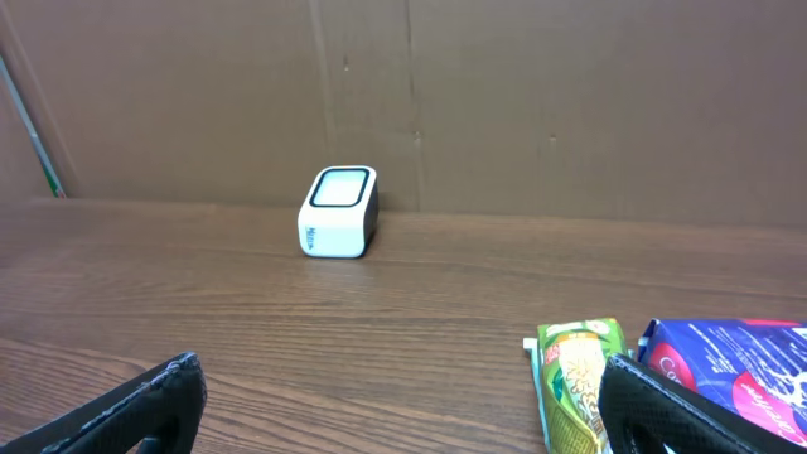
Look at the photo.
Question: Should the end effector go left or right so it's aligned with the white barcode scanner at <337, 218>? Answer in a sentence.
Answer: For alignment with the white barcode scanner at <337, 218>, the direction of travel is left.

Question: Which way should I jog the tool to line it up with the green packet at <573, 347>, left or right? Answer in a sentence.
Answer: Horizontally, the green packet at <573, 347> is offset from the gripper to the right.

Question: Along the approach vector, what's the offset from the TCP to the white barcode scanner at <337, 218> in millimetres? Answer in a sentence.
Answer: Along the tool axis, the white barcode scanner at <337, 218> sits beyond the tool tip by 408 mm.

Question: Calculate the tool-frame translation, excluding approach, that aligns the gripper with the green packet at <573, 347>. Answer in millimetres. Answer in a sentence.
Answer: The alignment correction needed for the green packet at <573, 347> in gripper coordinates is 108 mm to the right and 105 mm down.

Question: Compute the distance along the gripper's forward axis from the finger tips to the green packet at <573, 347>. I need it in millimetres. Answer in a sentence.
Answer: The green packet at <573, 347> lies ahead of the gripper tips, along the gripper axis, by 130 mm.

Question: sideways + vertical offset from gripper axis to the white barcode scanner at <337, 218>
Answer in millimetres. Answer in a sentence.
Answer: Aligning the claw with the white barcode scanner at <337, 218> in the gripper's own frame takes 83 mm to the left and 139 mm down.

